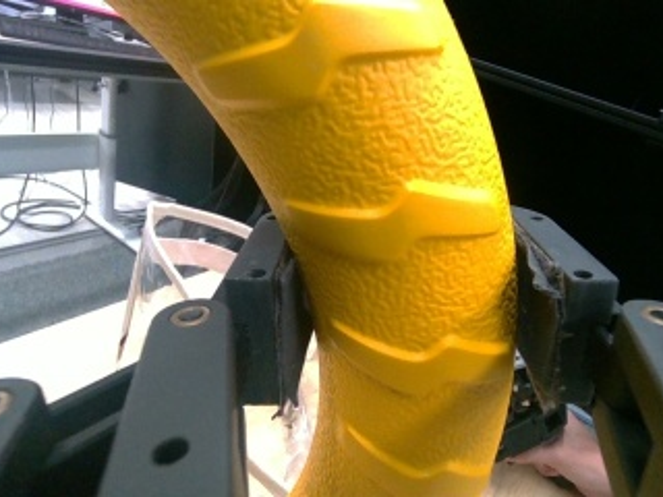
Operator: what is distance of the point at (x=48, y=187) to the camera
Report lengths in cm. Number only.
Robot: 218.4
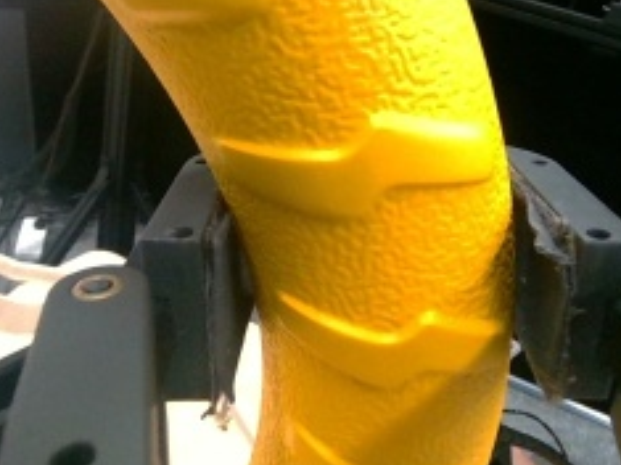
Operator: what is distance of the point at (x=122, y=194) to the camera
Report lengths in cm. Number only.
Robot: 167.3
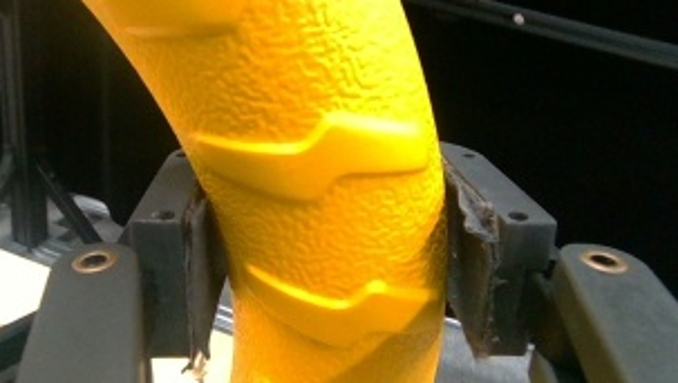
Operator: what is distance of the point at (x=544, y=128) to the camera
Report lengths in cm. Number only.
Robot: 112.5
